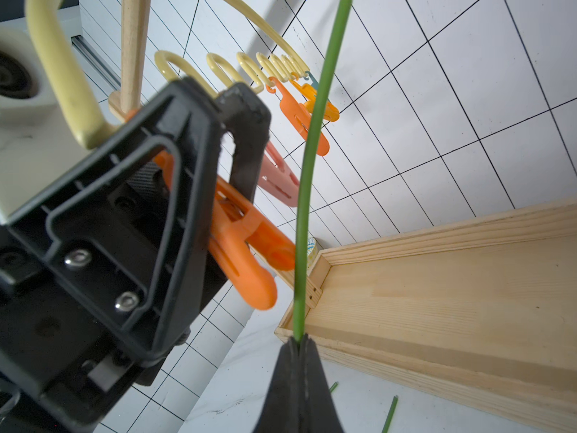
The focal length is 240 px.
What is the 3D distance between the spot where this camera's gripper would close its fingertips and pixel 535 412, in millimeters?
259

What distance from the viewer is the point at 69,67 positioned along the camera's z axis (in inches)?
3.31

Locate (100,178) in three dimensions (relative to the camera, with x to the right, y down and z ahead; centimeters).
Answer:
(-5.7, -1.1, 7.6)

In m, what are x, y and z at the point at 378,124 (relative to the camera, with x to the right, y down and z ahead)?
(0.166, -0.158, 0.439)

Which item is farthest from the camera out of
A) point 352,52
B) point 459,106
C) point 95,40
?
point 95,40

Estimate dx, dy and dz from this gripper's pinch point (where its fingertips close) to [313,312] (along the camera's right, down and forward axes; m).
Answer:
(0.057, 0.164, 0.482)

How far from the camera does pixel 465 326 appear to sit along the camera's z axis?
0.314m

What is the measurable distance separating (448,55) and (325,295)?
48.8 cm

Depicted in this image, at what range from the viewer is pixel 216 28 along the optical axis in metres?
0.503

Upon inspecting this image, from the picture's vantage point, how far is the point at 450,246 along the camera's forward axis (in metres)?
0.412

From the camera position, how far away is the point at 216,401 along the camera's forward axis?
0.616 m

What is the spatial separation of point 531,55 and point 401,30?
16.0 cm

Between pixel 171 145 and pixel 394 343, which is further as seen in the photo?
pixel 394 343

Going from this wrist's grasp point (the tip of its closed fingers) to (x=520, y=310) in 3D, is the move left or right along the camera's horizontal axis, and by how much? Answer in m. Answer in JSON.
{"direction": "right", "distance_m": 0.278}

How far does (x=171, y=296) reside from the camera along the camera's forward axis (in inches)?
3.17

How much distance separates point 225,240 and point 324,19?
1.445ft

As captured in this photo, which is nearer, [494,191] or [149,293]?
[149,293]

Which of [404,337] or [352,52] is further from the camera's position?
[352,52]

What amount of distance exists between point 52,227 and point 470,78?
17.97 inches

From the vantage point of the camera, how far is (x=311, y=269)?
2.086ft

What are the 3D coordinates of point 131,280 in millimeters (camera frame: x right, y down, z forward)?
(-56, 22, 89)

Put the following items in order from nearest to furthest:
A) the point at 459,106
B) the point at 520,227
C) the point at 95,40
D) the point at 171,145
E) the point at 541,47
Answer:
the point at 171,145, the point at 541,47, the point at 520,227, the point at 459,106, the point at 95,40

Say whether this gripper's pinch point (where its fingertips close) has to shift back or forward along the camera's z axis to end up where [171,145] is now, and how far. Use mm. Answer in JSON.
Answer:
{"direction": "back", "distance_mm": 27}

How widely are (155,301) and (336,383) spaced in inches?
16.34

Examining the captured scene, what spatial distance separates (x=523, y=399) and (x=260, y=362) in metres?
0.517

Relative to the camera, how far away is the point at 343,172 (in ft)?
1.800

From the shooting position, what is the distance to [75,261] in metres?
0.083
